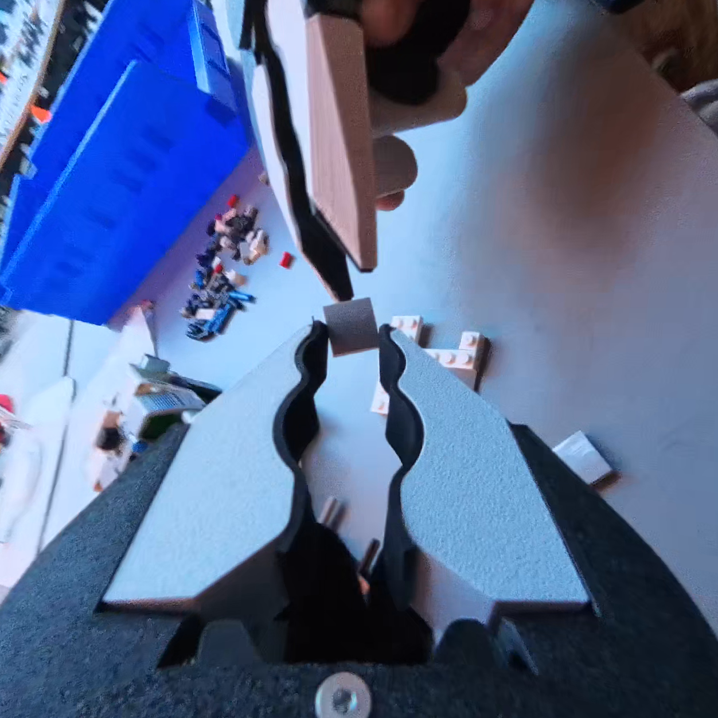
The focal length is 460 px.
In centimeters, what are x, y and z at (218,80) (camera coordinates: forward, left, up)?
(38.4, 11.5, 22.2)

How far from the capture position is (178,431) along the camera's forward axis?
9.3 cm

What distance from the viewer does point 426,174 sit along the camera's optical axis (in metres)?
0.253

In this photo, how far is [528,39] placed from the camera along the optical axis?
0.236 metres

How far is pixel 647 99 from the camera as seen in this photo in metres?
0.186

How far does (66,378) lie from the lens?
534 mm

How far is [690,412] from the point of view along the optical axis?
0.471ft

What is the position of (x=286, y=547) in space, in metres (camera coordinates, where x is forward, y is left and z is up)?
(0.069, 0.011, -0.029)

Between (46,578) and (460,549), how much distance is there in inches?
2.39

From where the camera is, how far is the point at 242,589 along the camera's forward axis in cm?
6.4

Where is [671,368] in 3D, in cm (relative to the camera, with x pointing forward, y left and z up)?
(15.1, -10.0, -0.4)

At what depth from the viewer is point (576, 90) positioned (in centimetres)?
20.8

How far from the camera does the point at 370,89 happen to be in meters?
0.144

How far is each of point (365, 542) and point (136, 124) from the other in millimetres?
342
